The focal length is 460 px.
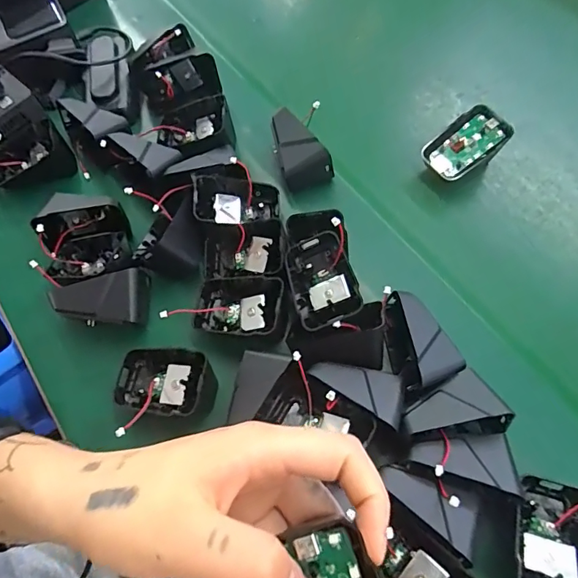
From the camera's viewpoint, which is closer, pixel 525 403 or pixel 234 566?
pixel 234 566

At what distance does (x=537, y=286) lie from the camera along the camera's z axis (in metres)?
0.364

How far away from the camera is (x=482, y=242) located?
15.03 inches

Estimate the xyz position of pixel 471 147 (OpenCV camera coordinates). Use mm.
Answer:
(158, -123, 395)

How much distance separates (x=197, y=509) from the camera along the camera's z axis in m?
0.165

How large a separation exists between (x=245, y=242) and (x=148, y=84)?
22.2cm

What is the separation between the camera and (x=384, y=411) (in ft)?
0.936

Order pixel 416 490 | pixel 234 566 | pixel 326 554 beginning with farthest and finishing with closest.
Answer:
pixel 416 490
pixel 326 554
pixel 234 566

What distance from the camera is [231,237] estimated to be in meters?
0.365

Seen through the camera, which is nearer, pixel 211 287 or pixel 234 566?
pixel 234 566

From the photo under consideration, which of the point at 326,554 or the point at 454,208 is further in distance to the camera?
the point at 454,208

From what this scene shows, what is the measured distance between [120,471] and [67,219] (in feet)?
0.836

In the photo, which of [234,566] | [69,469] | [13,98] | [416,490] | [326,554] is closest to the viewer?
[234,566]

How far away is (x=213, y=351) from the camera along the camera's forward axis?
35.4 cm

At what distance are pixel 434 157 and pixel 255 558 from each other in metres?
0.350

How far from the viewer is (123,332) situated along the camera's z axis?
35.2cm

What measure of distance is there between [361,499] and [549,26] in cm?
81.9

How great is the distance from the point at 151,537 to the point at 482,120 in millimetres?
399

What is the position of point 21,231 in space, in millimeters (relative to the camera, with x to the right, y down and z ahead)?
(-235, -50, 401)

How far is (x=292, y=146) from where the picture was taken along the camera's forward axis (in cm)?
37.9

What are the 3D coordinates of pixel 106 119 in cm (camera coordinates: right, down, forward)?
(-16.1, -15.0, 40.3)

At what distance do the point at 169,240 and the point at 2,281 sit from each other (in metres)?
0.165

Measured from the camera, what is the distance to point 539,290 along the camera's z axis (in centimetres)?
36.2
